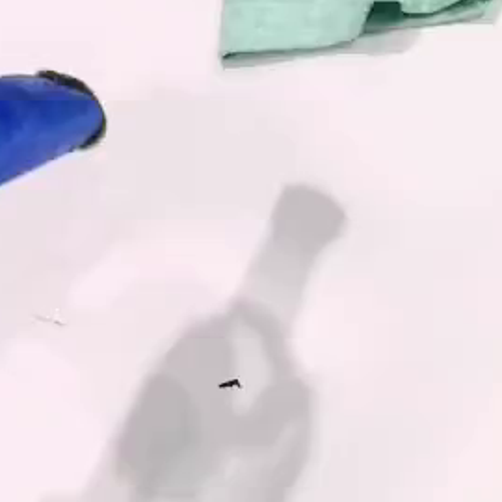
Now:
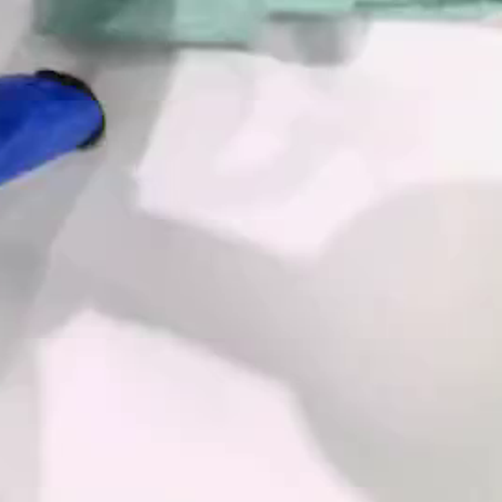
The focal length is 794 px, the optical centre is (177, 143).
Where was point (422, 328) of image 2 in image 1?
[433, 188]
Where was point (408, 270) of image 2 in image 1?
[424, 158]
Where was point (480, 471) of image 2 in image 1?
[466, 263]
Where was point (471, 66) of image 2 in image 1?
[459, 44]
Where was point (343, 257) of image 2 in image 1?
[386, 158]
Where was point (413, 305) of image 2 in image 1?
[427, 177]
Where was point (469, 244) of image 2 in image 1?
[459, 137]
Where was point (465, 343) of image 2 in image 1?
[457, 191]
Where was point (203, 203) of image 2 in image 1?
[300, 144]
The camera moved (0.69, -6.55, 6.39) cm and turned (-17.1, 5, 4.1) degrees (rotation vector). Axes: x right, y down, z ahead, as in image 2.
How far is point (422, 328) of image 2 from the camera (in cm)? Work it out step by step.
Same point in image 1: (433, 188)
Lens distortion: too large to triangulate
Depth by eye ≈ 9.6 cm
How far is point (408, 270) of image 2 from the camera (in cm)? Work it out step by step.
Same point in image 1: (424, 158)
Lens distortion: too large to triangulate
Depth by eye ≈ 9.7 cm
